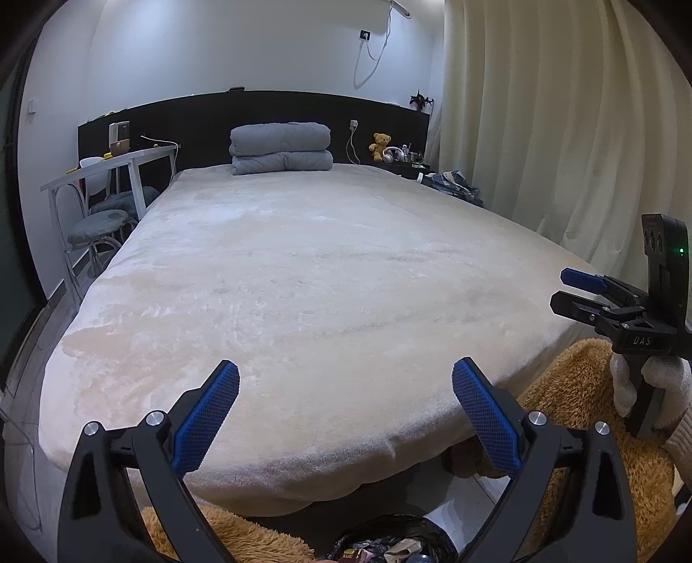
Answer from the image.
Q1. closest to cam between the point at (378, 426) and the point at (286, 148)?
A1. Pretty sure it's the point at (378, 426).

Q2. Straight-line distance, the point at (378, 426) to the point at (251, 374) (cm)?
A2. About 14.2 centimetres.

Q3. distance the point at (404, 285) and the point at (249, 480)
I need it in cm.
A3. Straight line: 36.9 centimetres.

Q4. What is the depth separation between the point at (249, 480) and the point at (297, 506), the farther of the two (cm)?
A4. Something like 6.4 centimetres.

